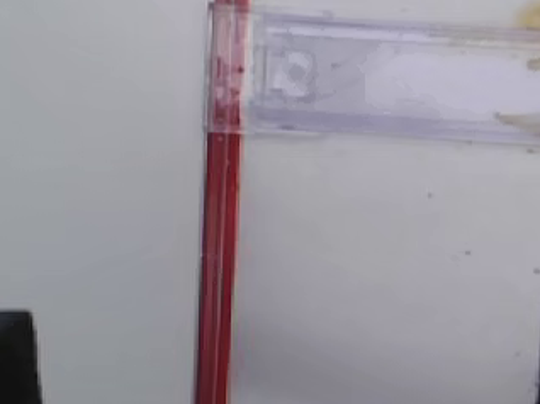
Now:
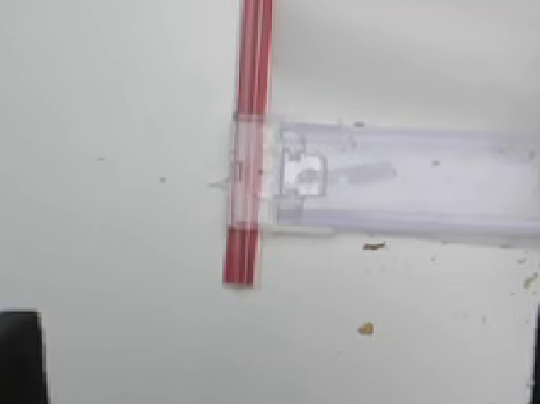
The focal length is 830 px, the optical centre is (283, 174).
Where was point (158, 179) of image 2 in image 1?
out of view
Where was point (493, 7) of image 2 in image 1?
[472, 321]
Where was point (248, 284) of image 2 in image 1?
out of view
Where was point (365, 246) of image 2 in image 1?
out of view
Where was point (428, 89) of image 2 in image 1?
out of view
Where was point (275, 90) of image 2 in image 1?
[236, 400]
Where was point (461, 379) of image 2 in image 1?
out of view
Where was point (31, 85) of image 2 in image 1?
out of view
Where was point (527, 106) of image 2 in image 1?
out of view
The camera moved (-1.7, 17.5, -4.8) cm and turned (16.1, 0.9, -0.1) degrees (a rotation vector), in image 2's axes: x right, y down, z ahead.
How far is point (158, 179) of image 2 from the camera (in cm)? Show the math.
Match in image 1: out of view, so can't triangulate
Estimated depth ≈ 28.6 cm
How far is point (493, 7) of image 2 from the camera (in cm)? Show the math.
Match in image 1: (472, 321)
Lens distortion: small
With the camera's turn undone = (472, 321) rotated by (-16.1, -0.9, 0.1) degrees = (475, 581)
Disparity in y = 581 − 7 = 574 px
Pixels from centre = 581 − 174 = 407 px
Depth = (focal length × move down − pixels from centre × move ahead) / disparity = (830 × 17.5 − 407 × (-4.8)) / 574 = (14525 − (-1953.6)) / 574 = 16478.6 / 574 = 28.7 cm
